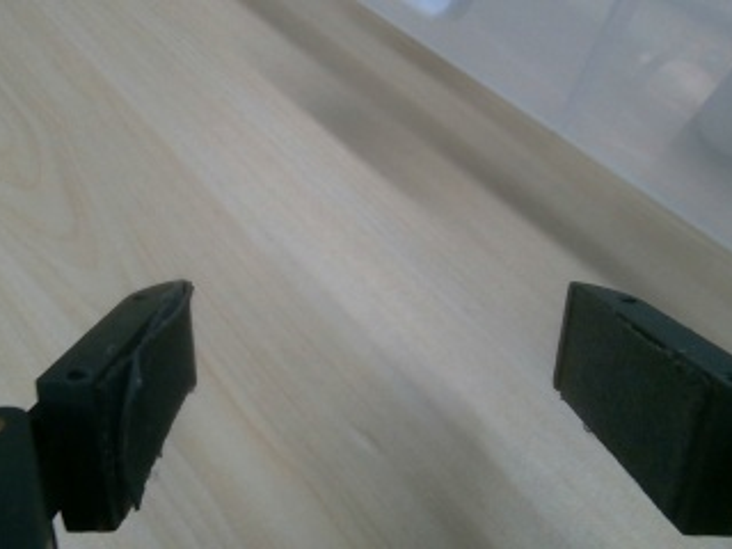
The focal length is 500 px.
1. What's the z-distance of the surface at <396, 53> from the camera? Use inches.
7.8
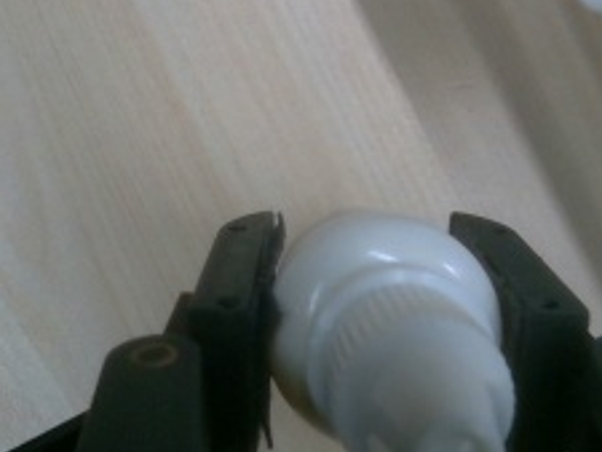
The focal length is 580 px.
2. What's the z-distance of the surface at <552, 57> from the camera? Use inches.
5.6
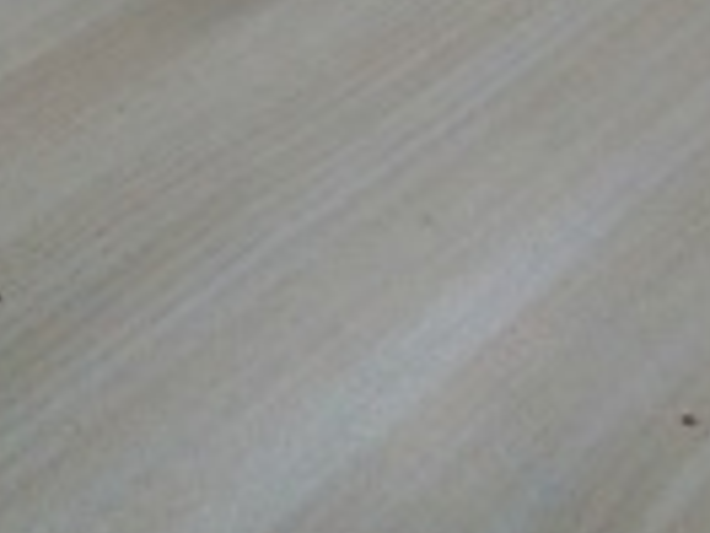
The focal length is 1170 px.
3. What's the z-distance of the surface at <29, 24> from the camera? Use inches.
7.2
